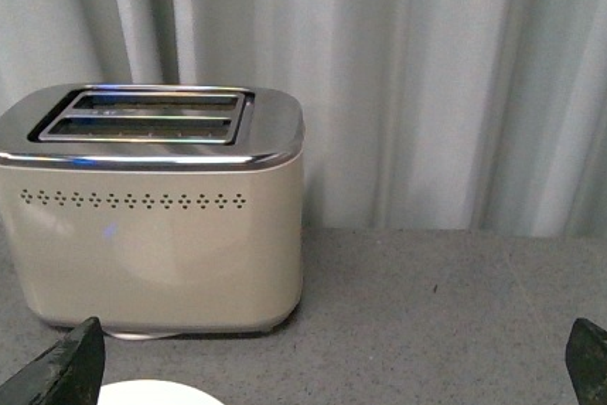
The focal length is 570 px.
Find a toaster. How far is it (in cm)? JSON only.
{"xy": [150, 200], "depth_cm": 41.9}
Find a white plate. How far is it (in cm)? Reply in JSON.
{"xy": [146, 398], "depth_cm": 42.9}
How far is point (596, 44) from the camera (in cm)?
54.1
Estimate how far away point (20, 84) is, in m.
0.580
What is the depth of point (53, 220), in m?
0.432
